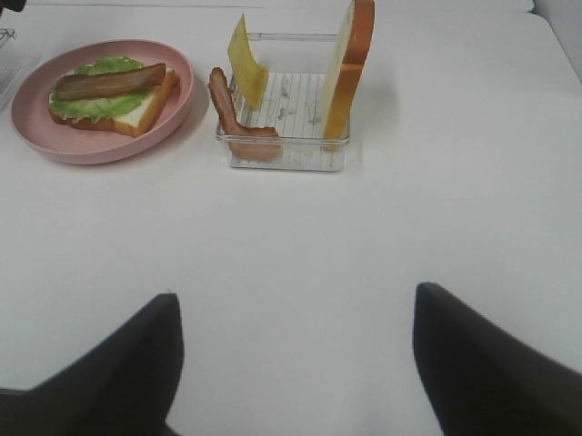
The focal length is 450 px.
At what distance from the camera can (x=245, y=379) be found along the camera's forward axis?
1.123 ft

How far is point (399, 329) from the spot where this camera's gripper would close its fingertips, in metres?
0.267

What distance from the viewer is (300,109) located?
1.768 feet

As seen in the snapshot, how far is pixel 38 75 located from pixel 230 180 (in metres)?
0.283

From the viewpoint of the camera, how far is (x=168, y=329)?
0.106m

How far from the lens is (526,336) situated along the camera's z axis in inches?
14.05

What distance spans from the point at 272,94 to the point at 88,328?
331mm

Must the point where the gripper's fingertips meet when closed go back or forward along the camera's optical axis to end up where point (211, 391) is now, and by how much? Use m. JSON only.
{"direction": "forward", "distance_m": 0.217}

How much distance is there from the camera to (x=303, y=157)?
46.3cm

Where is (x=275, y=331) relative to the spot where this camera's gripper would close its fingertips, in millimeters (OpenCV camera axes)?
(-13, 73, 244)

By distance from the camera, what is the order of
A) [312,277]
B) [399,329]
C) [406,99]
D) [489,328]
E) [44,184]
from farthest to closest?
1. [406,99]
2. [44,184]
3. [312,277]
4. [399,329]
5. [489,328]

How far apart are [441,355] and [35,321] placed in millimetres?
373

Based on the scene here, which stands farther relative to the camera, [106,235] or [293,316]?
[106,235]

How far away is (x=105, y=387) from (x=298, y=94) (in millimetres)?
509

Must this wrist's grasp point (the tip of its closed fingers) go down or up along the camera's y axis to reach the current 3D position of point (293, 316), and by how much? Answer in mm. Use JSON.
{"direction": "down", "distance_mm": 63}

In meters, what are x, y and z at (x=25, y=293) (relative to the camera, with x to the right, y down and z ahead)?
(-0.228, 0.079, 0.393)

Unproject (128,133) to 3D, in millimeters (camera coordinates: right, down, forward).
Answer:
(-180, -76, 505)

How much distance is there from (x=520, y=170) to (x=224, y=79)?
31.4 cm

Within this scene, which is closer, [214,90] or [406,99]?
[214,90]

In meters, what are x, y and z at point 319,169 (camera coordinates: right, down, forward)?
(0.029, -0.033, 0.472)

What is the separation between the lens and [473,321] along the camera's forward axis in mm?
96

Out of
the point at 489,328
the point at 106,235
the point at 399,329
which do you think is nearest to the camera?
the point at 489,328

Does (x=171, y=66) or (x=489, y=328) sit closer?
(x=489, y=328)

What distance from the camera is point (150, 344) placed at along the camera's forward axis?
0.095m

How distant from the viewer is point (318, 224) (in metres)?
0.431

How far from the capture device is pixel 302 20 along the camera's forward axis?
66.2 centimetres

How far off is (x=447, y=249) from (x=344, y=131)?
0.154 metres
